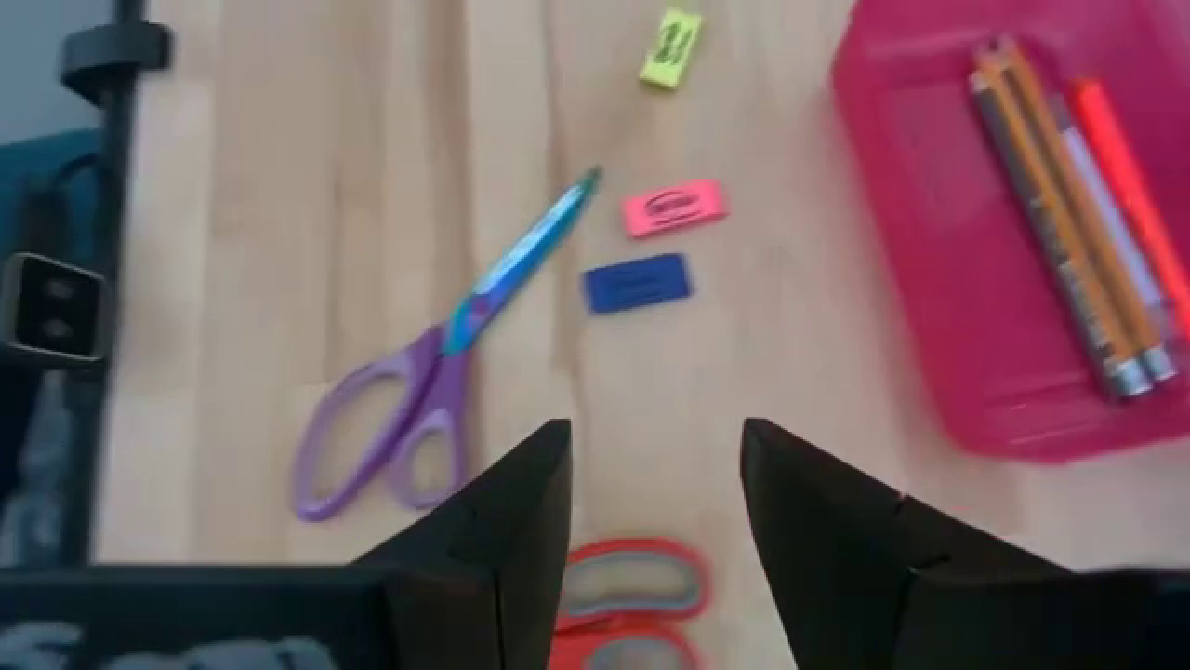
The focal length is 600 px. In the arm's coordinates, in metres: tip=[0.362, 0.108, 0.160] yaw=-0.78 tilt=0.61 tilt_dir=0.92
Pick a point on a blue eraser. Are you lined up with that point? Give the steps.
Blue eraser: pixel (629, 285)
Spot straight below the gripper: (655, 469)
Offset right in the picture ~ -0.011 m
Offset up in the picture ~ 0.085 m
Picture right, in the arm's axes = (cos(yaw), sin(yaw)) = (cos(-0.78), sin(-0.78)) = (0.711, -0.703)
Picture up, in the arm's axes = (-sin(yaw), cos(yaw)) = (0.703, 0.711)
Move = offset right * picture right + offset up * picture up = -0.011 * (0.711, -0.703) + 0.085 * (0.703, 0.711) = (0.052, 0.068) m
New position = tip + move = (0.362, 0.108) + (0.052, 0.068) = (0.414, 0.176) m
Distance to move = sqrt(0.052**2 + 0.068**2) = 0.086 m
Lined up (within 0.02 m)? 0.086 >= 0.02, so no
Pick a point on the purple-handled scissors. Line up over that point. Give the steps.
Purple-handled scissors: pixel (432, 361)
Spot straight below the gripper: (655, 469)
Offset right in the picture ~ -0.103 m
Offset up in the picture ~ 0.049 m
Picture right, in the arm's axes = (cos(yaw), sin(yaw)) = (cos(-0.78), sin(-0.78)) = (0.711, -0.703)
Picture up, in the arm's axes = (-sin(yaw), cos(yaw)) = (0.703, 0.711)
Move = offset right * picture right + offset up * picture up = -0.103 * (0.711, -0.703) + 0.049 * (0.703, 0.711) = (-0.039, 0.107) m
New position = tip + move = (0.362, 0.108) + (-0.039, 0.107) = (0.323, 0.215) m
Distance to move = sqrt((-0.039)**2 + 0.107**2) = 0.114 m
Lined up before moving (within 0.02 m)? 0.114 >= 0.02, so no
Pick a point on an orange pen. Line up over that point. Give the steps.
Orange pen: pixel (1088, 95)
Spot straight below the gripper: (655, 469)
Offset right in the picture ~ 0.209 m
Offset up in the picture ~ 0.174 m
Picture right, in the arm's axes = (cos(yaw), sin(yaw)) = (cos(-0.78), sin(-0.78)) = (0.711, -0.703)
Picture up, in the arm's axes = (-sin(yaw), cos(yaw)) = (0.703, 0.711)
Move = offset right * picture right + offset up * picture up = 0.209 * (0.711, -0.703) + 0.174 * (0.703, 0.711) = (0.271, -0.023) m
New position = tip + move = (0.362, 0.108) + (0.271, -0.023) = (0.633, 0.085) m
Distance to move = sqrt(0.271**2 + (-0.023)**2) = 0.272 m
Lined up before moving (within 0.02 m)? 0.272 >= 0.02, so no
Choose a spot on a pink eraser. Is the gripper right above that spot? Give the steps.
Pink eraser: pixel (662, 211)
Spot straight below the gripper: (655, 469)
Offset right in the picture ~ 0.005 m
Offset up in the picture ~ 0.123 m
Picture right, in the arm's axes = (cos(yaw), sin(yaw)) = (cos(-0.78), sin(-0.78)) = (0.711, -0.703)
Picture up, in the arm's axes = (-sin(yaw), cos(yaw)) = (0.703, 0.711)
Move = offset right * picture right + offset up * picture up = 0.005 * (0.711, -0.703) + 0.123 * (0.703, 0.711) = (0.090, 0.084) m
New position = tip + move = (0.362, 0.108) + (0.090, 0.084) = (0.452, 0.192) m
Distance to move = sqrt(0.090**2 + 0.084**2) = 0.123 m
Lined up (within 0.02 m)? 0.123 >= 0.02, so no
